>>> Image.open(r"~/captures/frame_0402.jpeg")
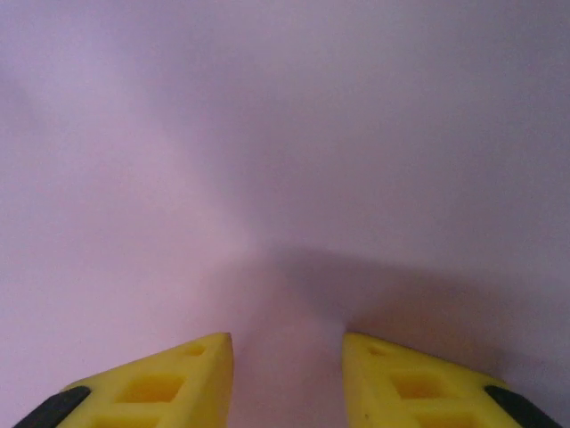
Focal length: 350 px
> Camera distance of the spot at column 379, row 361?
2.9 in
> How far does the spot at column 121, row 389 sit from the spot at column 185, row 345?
0.7 in
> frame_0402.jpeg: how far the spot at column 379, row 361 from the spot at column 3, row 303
6.2 in
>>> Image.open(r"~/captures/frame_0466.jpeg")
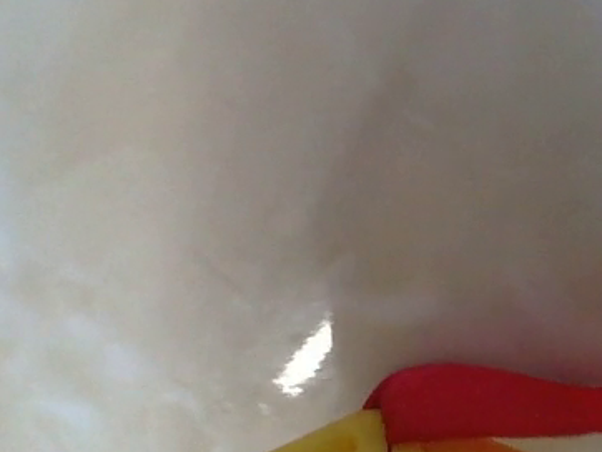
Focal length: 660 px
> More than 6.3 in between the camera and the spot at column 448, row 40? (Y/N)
N
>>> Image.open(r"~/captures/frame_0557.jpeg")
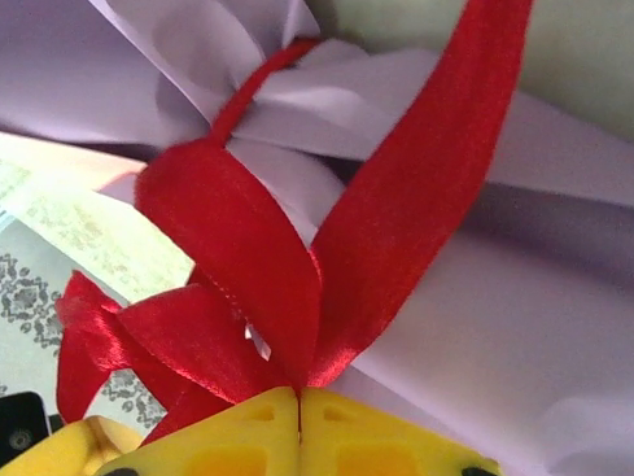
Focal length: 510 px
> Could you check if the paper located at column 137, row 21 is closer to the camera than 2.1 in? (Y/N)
N
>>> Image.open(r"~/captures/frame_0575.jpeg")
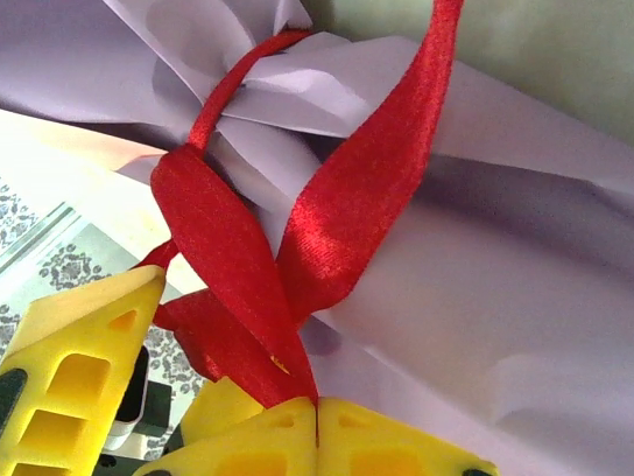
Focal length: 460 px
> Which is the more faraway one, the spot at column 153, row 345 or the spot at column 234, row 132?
the spot at column 153, row 345
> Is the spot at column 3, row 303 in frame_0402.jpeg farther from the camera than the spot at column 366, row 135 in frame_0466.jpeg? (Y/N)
Y
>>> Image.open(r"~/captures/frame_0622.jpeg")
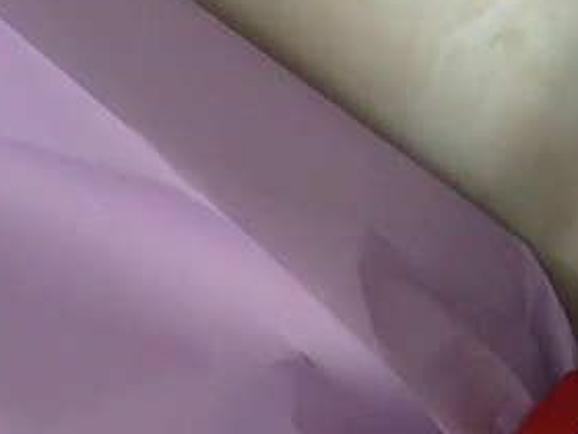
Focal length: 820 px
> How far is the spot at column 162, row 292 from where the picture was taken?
7.0 in
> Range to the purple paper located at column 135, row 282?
7.1 in
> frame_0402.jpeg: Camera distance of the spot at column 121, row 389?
2.5 in
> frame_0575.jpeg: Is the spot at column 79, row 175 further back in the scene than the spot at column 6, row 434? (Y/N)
Y
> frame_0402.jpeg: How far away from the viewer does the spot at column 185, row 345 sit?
3.2 in
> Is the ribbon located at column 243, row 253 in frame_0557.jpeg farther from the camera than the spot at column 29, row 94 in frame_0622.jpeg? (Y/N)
N
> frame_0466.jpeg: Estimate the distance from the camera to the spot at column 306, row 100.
3.0 in
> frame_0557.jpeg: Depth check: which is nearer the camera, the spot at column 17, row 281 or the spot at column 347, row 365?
the spot at column 347, row 365
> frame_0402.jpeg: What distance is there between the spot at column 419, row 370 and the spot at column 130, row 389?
2.2 in
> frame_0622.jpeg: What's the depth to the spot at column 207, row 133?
6.0 in
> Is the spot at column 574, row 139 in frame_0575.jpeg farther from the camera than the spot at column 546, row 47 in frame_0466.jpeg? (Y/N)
Y
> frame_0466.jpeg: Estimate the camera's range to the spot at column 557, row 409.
3.2 in
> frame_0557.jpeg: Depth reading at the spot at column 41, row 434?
8.6 in
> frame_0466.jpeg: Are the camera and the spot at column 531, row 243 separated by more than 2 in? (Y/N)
Y
